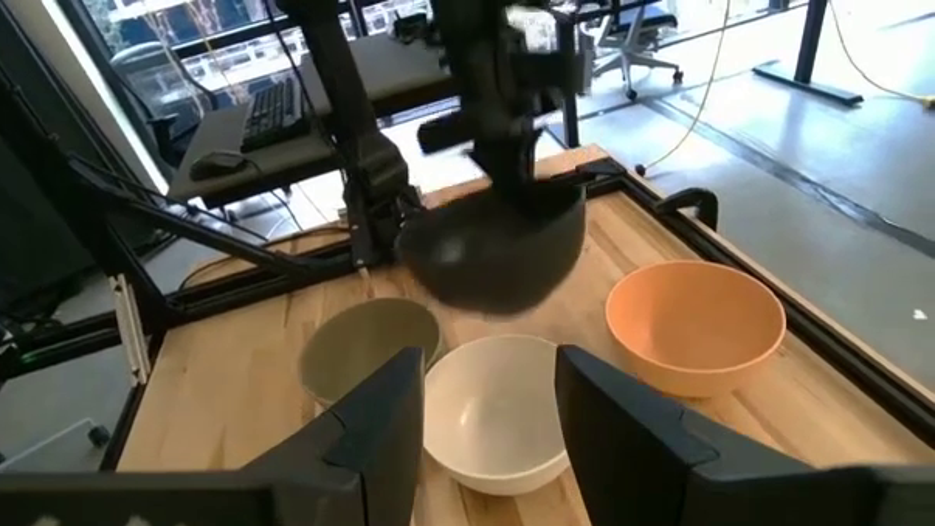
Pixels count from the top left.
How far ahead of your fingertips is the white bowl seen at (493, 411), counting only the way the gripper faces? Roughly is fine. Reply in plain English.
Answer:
12 inches or so.
